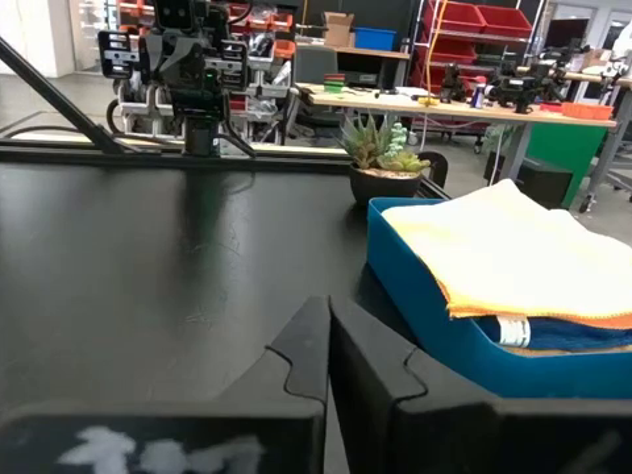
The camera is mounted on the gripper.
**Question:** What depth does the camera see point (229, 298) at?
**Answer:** 38 centimetres.

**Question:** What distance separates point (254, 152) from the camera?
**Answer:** 73 centimetres.

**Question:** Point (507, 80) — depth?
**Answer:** 226 centimetres.

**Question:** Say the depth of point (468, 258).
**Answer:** 33 centimetres.

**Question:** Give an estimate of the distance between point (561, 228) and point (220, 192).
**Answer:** 42 centimetres.

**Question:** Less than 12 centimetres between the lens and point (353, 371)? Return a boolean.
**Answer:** True

